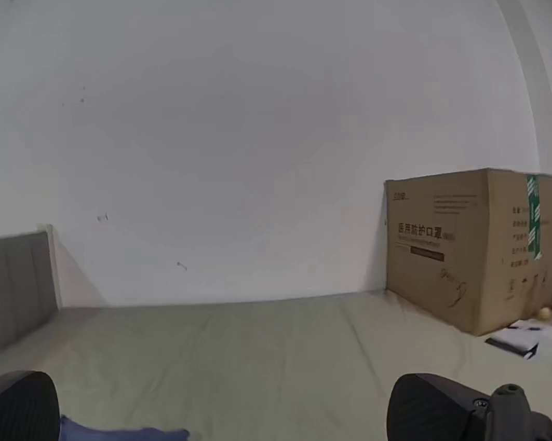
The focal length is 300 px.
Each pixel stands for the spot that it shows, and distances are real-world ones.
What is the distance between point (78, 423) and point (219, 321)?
61.5 centimetres

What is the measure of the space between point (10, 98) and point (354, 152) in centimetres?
166.7

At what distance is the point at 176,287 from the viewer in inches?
45.44

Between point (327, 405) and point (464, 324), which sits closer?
point (327, 405)

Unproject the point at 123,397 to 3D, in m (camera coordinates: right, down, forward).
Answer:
(-0.308, 0.377, 0.490)

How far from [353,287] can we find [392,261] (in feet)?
0.70

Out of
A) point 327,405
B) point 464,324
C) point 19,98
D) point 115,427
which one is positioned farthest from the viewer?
point 19,98

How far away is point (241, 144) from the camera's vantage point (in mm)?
1176

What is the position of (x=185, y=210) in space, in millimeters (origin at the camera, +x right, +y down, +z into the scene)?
(-364, -40, 1148)

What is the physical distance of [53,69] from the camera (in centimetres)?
99.5

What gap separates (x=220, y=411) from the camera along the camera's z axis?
484 millimetres

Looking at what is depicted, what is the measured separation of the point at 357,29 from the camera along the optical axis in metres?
1.24

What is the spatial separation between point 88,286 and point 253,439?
1032 mm

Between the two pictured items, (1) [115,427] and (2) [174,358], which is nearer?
(1) [115,427]

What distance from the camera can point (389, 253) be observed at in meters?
1.31

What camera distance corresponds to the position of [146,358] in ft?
2.21

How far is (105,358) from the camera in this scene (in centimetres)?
64.3

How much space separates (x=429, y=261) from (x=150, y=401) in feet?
3.28

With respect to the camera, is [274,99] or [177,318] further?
[274,99]

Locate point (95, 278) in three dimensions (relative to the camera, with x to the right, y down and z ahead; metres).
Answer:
(-0.765, 0.248, 1.085)

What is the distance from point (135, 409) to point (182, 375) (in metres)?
0.16

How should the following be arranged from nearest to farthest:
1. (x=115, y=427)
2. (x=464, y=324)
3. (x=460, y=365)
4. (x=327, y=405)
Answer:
1. (x=115, y=427)
2. (x=327, y=405)
3. (x=460, y=365)
4. (x=464, y=324)

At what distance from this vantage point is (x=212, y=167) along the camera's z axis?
3.802ft
